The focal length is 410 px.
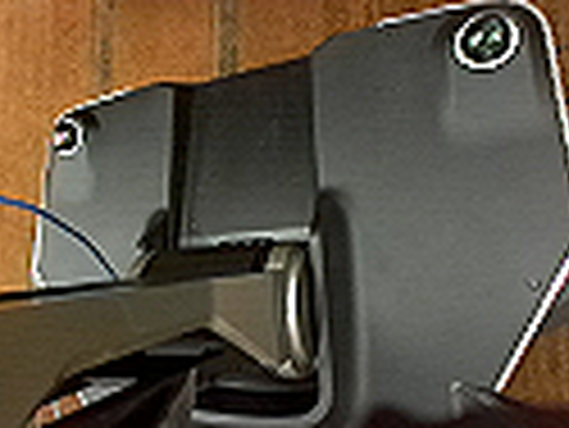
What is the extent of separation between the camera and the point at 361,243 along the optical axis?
402 millimetres

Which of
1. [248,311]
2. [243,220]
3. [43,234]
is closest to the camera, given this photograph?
[248,311]

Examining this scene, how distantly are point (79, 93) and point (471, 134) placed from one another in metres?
0.868

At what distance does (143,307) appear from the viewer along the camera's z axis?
213 millimetres

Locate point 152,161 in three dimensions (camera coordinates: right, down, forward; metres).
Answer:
(-0.171, -0.068, 0.524)

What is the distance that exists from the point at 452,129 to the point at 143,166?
0.367m

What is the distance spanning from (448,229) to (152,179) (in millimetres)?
350

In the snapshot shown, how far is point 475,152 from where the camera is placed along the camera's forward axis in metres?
0.392

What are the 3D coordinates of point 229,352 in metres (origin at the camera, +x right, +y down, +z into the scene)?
(-0.041, 0.103, 0.304)

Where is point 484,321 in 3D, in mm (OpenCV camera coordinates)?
(173, 93, 364)

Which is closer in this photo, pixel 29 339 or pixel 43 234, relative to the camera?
pixel 29 339

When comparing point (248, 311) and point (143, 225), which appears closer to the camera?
point (248, 311)

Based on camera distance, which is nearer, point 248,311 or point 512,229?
point 248,311

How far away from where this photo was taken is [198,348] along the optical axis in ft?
0.935

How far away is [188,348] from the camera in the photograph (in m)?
0.281

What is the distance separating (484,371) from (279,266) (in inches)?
7.78

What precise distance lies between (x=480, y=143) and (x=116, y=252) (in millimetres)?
430

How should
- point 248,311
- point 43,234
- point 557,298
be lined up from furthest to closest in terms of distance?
1. point 43,234
2. point 557,298
3. point 248,311

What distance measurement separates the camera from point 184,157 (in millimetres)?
537

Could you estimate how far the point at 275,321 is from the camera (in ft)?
1.078

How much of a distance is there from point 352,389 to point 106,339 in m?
0.255

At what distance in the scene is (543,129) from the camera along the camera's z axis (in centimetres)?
37.6

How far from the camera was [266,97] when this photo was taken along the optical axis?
525mm
